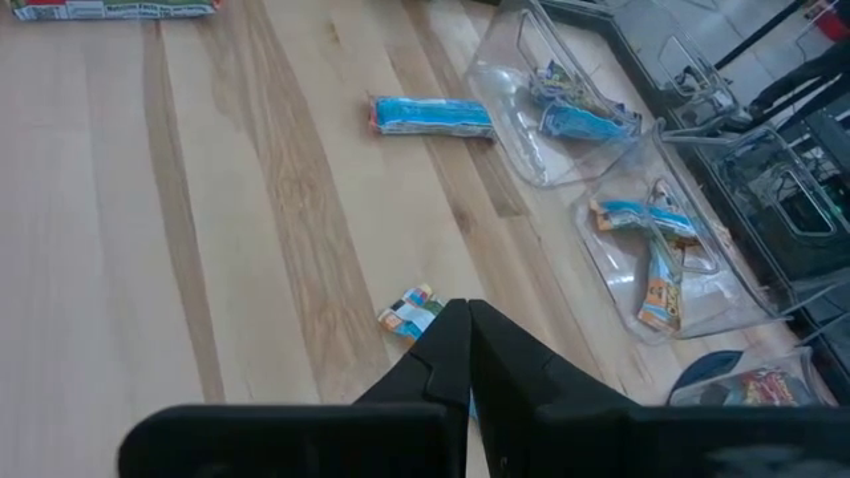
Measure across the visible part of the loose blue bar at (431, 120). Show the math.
Actual size ≈ 3.2 cm
Edges: (431, 135), (433, 99)
Size in the image = √((433 - 431)² + (135 - 99)²) = 36 px
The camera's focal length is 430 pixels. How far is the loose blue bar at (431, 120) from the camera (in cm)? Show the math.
Depth = focal length × actual size / size in the image = 430 × 3.2 / 36 = 38.2 cm
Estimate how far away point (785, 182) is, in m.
0.47
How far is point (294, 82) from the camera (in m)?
0.33
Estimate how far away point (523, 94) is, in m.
0.46
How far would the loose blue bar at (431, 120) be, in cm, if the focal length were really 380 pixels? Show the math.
Depth = focal length × actual size / size in the image = 380 × 3.2 / 36 = 33.8 cm
